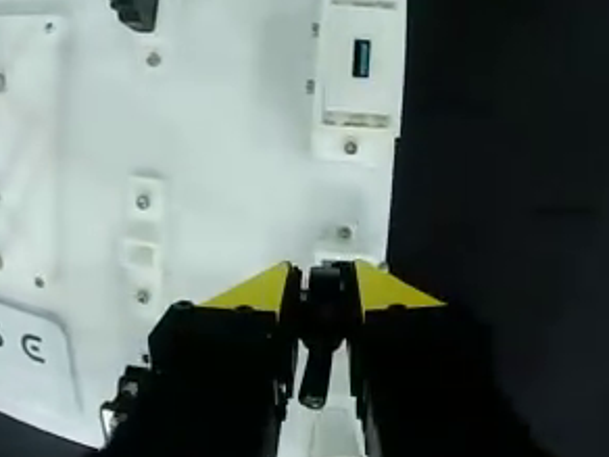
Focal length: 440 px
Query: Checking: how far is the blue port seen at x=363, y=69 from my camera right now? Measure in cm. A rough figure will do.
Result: Roughly 13 cm.
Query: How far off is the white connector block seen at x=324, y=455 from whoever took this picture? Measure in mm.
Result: Approximately 128 mm.
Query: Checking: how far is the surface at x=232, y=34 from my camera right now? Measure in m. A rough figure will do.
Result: It's roughly 0.15 m from the lens.
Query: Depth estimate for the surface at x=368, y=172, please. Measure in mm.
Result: 158 mm from the camera.
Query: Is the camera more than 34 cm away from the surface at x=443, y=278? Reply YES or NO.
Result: NO
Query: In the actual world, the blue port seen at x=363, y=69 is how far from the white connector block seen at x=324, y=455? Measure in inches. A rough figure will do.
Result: Around 5 in.
